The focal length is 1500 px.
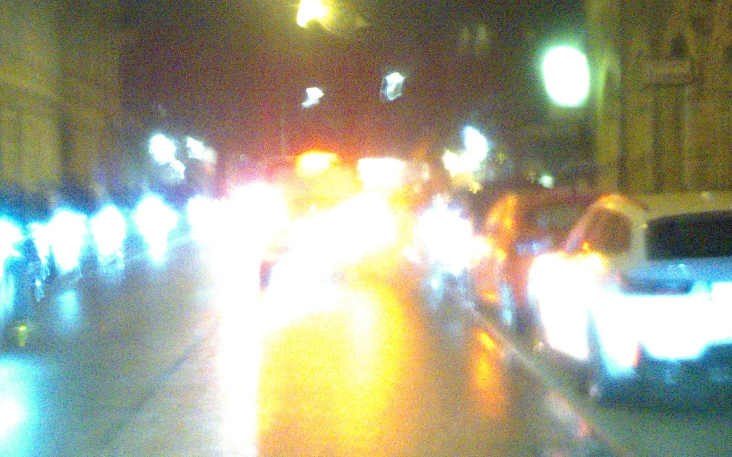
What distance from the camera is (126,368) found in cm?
1328

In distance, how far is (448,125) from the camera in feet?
222

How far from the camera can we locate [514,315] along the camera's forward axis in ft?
51.4

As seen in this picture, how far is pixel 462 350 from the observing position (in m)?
14.2

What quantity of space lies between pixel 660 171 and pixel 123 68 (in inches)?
1477

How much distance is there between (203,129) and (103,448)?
69789mm

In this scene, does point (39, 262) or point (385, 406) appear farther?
point (39, 262)

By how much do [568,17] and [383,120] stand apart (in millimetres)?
30554

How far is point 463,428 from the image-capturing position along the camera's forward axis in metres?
9.96

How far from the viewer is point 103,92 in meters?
57.6

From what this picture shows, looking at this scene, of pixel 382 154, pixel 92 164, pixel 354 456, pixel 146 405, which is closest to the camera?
pixel 354 456

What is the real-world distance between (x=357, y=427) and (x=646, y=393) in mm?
1961

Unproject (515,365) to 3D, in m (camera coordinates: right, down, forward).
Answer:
(1.34, 1.22, 13.39)

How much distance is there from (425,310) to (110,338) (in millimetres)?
4466

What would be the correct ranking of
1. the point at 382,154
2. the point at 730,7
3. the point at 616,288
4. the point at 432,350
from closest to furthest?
the point at 616,288 → the point at 432,350 → the point at 730,7 → the point at 382,154

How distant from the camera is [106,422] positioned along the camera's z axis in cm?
1025

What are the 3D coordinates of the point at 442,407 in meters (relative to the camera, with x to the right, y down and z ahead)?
(0.54, 1.27, 10.70)

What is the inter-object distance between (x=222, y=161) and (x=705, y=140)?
42.0 metres

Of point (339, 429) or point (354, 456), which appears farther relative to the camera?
point (339, 429)

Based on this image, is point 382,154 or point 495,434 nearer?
point 495,434

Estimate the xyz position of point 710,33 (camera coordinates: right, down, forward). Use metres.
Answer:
(5.21, -2.93, 22.70)

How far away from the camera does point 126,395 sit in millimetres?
11574

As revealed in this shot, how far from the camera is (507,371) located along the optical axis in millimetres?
12992
